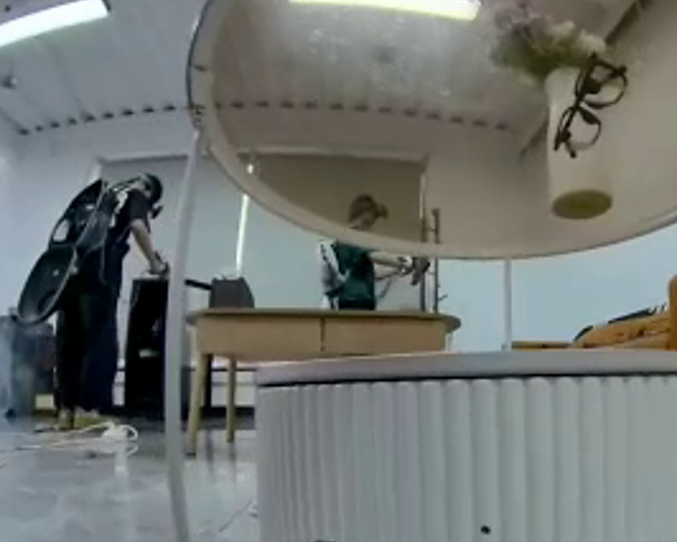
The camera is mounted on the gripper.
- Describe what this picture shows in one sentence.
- A low view of a bright room with a ribbed white round table and a see-through tabletop in front, and two people standing by a wooden table and dark equipment behind.
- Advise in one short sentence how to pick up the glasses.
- Grip them gently by the frame and keep the jaws off the lenses.
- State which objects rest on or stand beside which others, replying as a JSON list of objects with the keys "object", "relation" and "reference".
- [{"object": "white vase", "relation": "on", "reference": "see-through round tabletop"}, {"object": "dark-framed glasses", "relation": "next to", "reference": "white vase"}, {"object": "white cable", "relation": "on", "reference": "floor"}]
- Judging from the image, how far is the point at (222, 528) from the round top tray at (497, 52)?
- 63.1cm
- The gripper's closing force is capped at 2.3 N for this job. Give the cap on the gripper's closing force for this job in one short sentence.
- The closing force is capped at 2.3 N.
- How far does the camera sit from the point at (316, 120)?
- 39.2cm
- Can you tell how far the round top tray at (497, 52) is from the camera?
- 28.7cm
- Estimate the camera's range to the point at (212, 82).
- 33.4cm
